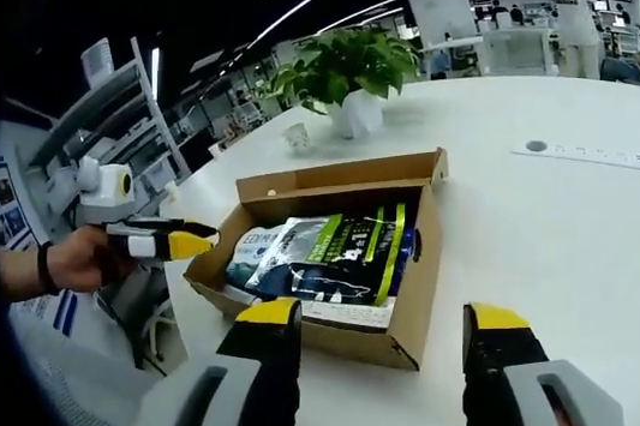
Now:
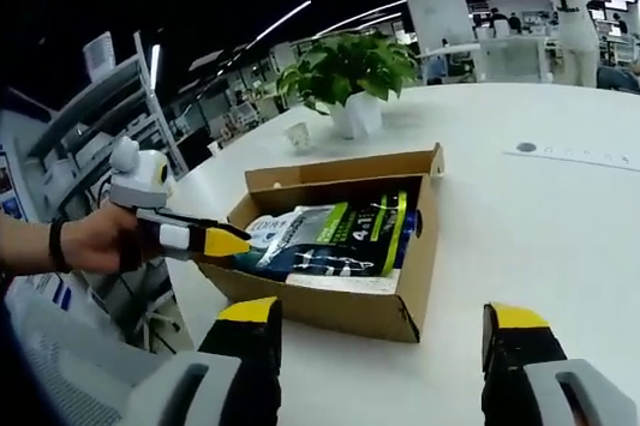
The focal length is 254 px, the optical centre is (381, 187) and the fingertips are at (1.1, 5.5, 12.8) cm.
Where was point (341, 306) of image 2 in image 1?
[332, 336]
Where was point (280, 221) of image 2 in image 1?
[272, 234]
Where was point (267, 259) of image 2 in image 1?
[256, 279]
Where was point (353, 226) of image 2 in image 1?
[347, 243]
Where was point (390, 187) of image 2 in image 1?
[388, 198]
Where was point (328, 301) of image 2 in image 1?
[317, 330]
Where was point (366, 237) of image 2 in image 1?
[359, 257]
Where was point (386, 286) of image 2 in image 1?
[379, 316]
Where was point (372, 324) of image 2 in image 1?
[368, 353]
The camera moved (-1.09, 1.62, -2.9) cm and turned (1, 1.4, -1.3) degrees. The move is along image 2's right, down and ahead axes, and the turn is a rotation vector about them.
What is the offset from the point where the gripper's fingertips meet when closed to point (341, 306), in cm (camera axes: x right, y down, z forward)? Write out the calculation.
In image 1: (332, 336)
Lens distortion: too large to triangulate
Depth ≈ 19.3 cm
Right of the camera ≈ -3.3 cm
Down from the camera ≈ 9.9 cm
Offset = (right, down, depth) - fingertips = (-3.3, 9.9, 19.3) - (1.1, 5.5, 12.8) = (-4.4, 4.4, 6.5) cm
If I closed now, would that point be between the fingertips? no
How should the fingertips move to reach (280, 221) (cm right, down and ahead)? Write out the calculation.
In image 1: (272, 234)
Lens distortion: too large to triangulate
Depth ≈ 33.0 cm
Right of the camera ≈ -14.0 cm
Down from the camera ≈ 4.7 cm
Offset = (right, down, depth) - fingertips = (-14.0, 4.7, 33.0) - (1.1, 5.5, 12.8) = (-15.1, -0.8, 20.2) cm
If I closed now, would that point be between the fingertips? no
